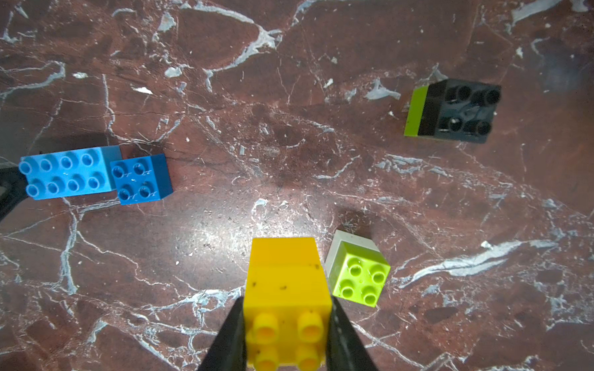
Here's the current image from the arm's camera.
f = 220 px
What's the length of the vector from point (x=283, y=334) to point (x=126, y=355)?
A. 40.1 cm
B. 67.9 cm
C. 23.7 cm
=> C. 23.7 cm
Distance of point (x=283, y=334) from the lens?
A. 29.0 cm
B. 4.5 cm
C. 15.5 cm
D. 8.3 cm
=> D. 8.3 cm
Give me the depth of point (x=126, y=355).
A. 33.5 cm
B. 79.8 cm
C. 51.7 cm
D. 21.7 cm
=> D. 21.7 cm
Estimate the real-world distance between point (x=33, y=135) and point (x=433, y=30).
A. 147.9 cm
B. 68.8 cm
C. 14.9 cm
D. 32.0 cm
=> D. 32.0 cm
